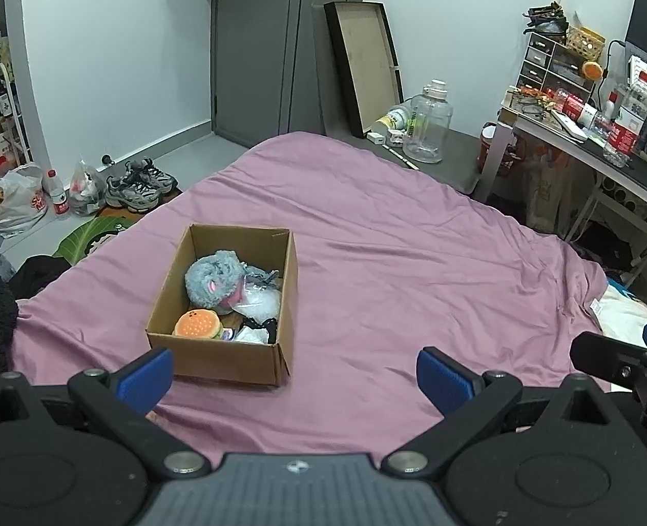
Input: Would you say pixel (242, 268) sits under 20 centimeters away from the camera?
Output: No
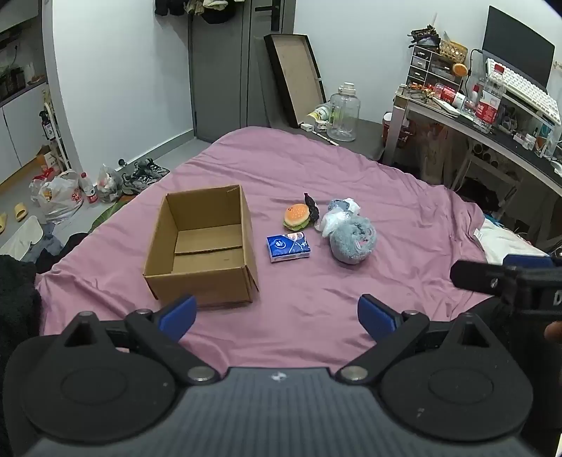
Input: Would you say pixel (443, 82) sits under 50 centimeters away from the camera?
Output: No
